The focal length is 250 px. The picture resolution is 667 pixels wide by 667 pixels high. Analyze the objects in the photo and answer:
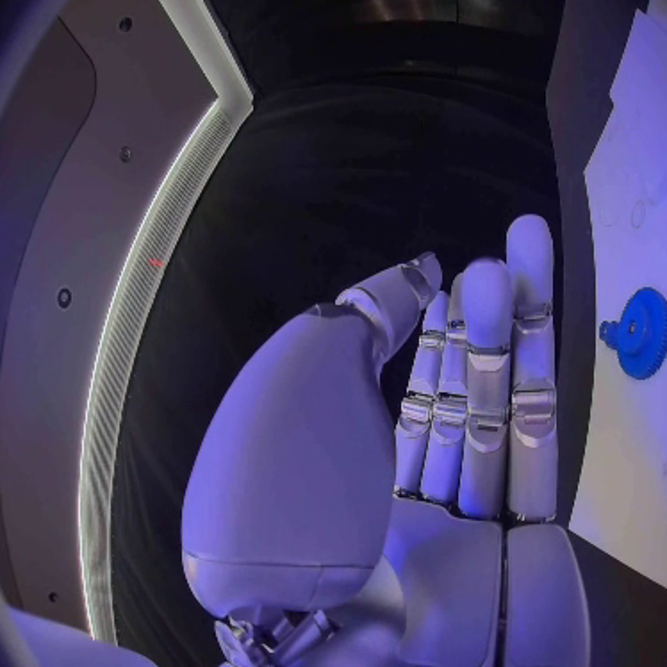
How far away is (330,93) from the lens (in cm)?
104.6

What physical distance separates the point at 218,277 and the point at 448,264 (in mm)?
861

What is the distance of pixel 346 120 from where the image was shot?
93.5cm

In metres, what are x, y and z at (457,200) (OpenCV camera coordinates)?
(0.375, -0.343, 0.658)

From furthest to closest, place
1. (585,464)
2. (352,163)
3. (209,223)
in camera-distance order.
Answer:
1. (209,223)
2. (352,163)
3. (585,464)

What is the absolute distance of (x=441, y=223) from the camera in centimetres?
65.9

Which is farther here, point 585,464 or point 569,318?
point 569,318

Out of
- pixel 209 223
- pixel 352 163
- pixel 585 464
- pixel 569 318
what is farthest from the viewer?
pixel 209 223

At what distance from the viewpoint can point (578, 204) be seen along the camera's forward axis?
228 millimetres

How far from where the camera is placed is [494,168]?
2.088 ft

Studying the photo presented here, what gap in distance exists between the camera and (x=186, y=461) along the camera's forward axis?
0.82 meters

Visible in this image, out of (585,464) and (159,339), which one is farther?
(159,339)

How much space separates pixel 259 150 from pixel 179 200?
49.1cm

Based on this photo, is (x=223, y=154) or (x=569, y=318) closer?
(x=569, y=318)

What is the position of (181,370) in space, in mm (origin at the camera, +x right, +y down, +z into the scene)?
(-643, 110, 920)

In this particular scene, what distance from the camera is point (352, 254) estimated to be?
0.74 metres

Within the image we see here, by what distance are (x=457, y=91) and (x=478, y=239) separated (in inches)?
26.35

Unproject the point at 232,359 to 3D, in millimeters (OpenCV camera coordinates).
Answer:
(-355, 68, 823)

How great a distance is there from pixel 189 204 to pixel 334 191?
0.90 m

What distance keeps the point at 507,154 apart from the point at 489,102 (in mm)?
286

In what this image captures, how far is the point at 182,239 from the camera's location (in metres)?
1.16

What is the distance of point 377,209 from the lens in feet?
2.47

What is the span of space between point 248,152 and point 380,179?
0.79m
